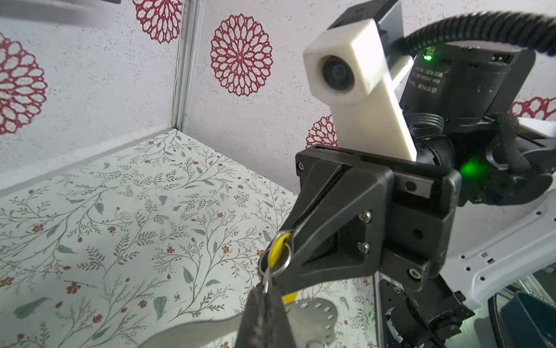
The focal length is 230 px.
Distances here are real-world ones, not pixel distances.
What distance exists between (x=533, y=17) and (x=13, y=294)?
1.752 ft

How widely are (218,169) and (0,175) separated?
0.442 metres

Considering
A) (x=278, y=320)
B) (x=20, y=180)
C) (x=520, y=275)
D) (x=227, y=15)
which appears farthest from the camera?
(x=227, y=15)

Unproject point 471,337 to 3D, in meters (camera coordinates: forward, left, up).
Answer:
(0.515, -0.408, -0.322)

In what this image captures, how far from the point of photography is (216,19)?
65.7cm

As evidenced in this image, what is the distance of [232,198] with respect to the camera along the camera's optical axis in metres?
0.593

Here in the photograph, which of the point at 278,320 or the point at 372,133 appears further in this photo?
the point at 372,133

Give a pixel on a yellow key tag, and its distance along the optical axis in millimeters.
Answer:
(279, 250), 119 millimeters

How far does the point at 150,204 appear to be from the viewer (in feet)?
1.581

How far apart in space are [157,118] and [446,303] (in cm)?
83.4

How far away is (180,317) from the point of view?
343 mm

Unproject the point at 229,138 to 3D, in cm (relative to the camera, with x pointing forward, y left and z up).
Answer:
(79.3, 17.4, 11.7)

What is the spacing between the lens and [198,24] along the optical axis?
2.189 ft

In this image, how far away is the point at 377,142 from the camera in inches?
5.83

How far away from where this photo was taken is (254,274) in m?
0.447

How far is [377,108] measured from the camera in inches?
5.11

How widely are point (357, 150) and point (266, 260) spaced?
0.096m

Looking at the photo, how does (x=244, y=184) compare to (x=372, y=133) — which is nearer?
(x=372, y=133)
